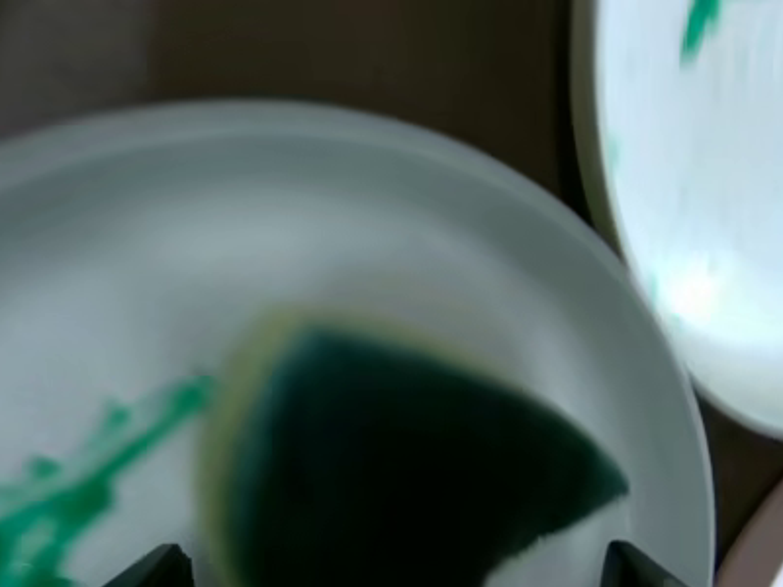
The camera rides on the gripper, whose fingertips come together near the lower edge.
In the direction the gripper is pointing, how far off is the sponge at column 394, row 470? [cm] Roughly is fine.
4 cm
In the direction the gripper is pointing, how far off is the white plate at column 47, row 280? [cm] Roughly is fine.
2 cm
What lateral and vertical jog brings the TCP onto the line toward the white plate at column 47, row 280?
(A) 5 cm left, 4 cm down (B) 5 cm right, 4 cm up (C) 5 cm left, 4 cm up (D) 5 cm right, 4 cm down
C
